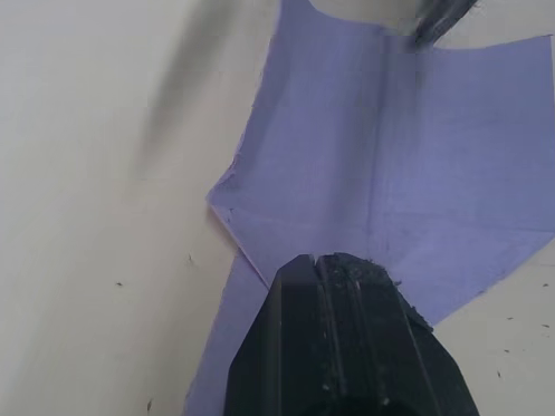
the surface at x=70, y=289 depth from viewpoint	96 mm
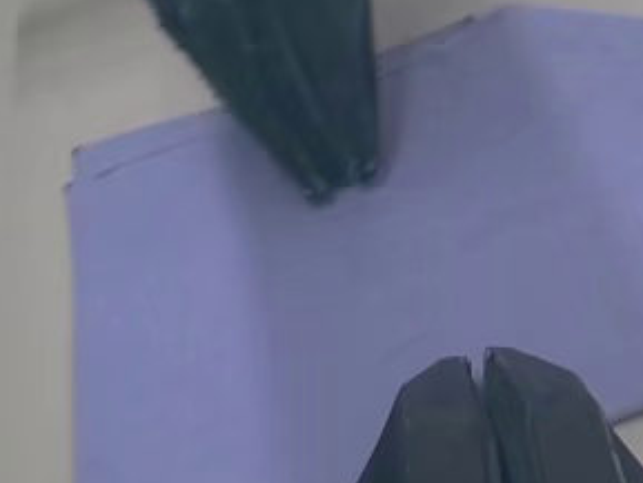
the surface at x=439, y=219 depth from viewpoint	117 mm
